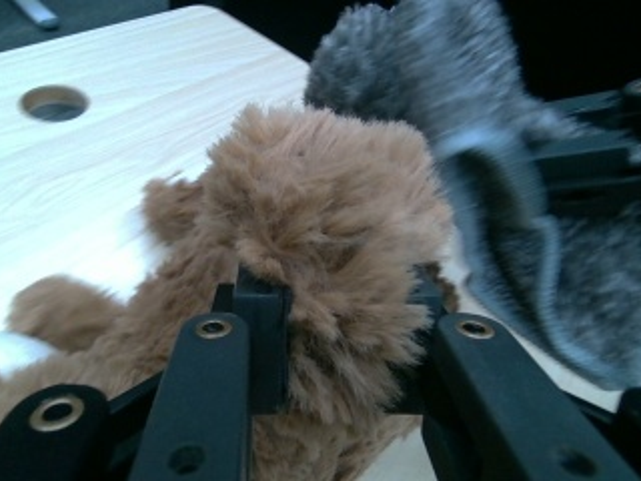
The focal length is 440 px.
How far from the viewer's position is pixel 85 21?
1.524 meters

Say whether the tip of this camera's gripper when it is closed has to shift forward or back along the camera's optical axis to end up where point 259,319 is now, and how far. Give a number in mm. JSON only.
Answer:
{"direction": "back", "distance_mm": 33}

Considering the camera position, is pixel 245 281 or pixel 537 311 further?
pixel 537 311

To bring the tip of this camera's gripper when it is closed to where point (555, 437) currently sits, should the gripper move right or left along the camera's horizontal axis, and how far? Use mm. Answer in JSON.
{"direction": "right", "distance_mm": 29}

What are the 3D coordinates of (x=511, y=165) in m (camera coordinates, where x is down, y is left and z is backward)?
(-0.023, -0.058, -0.137)

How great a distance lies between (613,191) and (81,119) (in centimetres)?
34.4

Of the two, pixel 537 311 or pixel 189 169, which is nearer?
pixel 537 311

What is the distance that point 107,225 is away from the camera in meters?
0.270

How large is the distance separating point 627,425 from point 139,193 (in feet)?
0.961

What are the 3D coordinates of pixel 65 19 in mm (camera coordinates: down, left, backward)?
(-810, 932, -1498)

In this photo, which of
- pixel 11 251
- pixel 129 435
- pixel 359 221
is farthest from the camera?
pixel 11 251

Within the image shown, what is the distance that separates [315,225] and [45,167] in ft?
0.923

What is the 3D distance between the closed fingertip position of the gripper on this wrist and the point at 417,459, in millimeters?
169

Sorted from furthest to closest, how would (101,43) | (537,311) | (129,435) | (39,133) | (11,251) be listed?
(101,43) > (39,133) > (11,251) > (537,311) > (129,435)

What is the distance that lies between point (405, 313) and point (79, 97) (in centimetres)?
36.3

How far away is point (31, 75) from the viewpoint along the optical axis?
342mm

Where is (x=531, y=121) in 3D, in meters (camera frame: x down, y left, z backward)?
(-0.037, -0.066, -0.142)

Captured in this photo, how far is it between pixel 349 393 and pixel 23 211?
26.7cm

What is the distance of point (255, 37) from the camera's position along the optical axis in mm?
485

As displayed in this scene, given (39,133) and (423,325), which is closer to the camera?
(423,325)

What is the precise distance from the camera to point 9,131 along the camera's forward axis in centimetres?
29.7

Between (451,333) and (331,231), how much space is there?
2.8cm

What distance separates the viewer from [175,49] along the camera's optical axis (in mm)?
426

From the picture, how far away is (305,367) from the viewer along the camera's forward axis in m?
0.083

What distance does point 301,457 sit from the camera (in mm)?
89

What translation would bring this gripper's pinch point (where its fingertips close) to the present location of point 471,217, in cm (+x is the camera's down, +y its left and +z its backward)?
(-1.5, -5.3, -4.1)

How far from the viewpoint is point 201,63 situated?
420 mm
